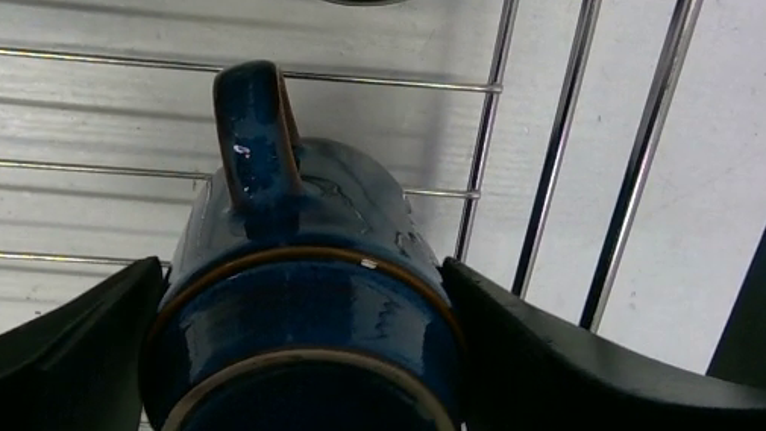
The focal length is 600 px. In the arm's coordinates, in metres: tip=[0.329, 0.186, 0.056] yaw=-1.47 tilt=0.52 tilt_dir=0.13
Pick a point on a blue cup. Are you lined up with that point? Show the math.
Blue cup: at (301, 369)
Spot straight below the gripper: (296, 257)
Error right in the picture ≈ 0.003 m
Error up in the picture ≈ 0.013 m, after correcting for the viewing angle (in raw pixels, the point is below the landing spot)
Picture right, in the arm's axes = (cos(yaw), sin(yaw)) = (cos(-1.47), sin(-1.47)) = (0.101, -0.995)
Picture up, in the arm's axes = (-sin(yaw), cos(yaw)) = (0.995, 0.101)
Move = error right * picture right + error up * picture up = 0.003 * (0.101, -0.995) + 0.013 * (0.995, 0.101) = (0.013, -0.002) m
Goal = tip + move = (0.329, 0.186) + (0.013, -0.002) = (0.342, 0.184) m
Length of the move = sqrt(0.013^2 + (-0.002)^2) = 0.013 m
Lined up (within 0.02 m)? 0.013 < 0.02, so yes
